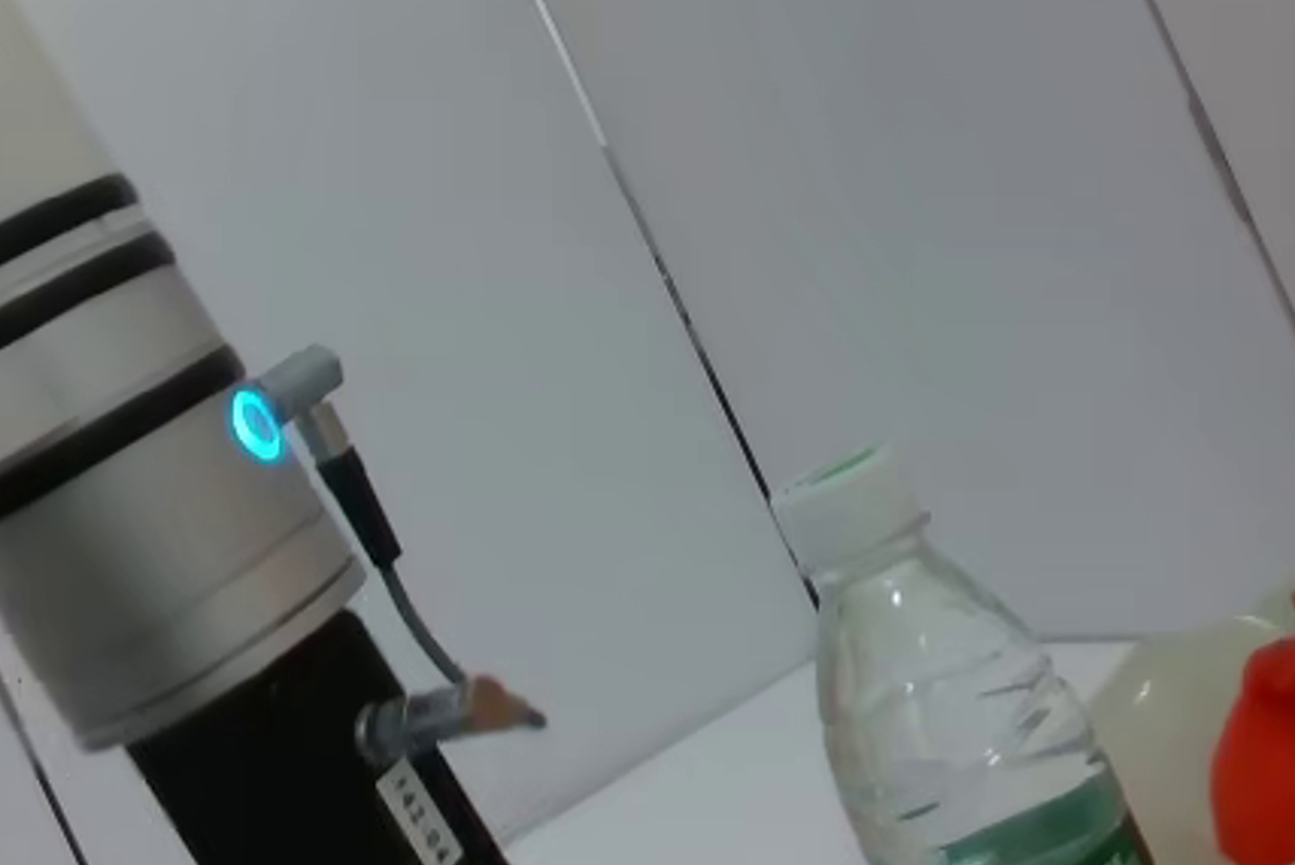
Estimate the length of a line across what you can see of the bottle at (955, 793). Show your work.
True size ≈ 5.8 cm
Edges: (857, 837), (1093, 733)
Apparent size = √((1093 - 857)² + (837 - 733)²) = 258 px
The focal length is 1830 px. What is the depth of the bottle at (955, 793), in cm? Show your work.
Depth = focal length · true size / apparent size = 1830 · 5.8 / 258 = 41.1 cm
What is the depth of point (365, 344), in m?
0.945
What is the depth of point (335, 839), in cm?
36.2
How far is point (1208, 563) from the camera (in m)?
0.743
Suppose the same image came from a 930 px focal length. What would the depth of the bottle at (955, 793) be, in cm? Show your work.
Depth = focal length · true size / apparent size = 930 · 5.8 / 258 = 20.9 cm
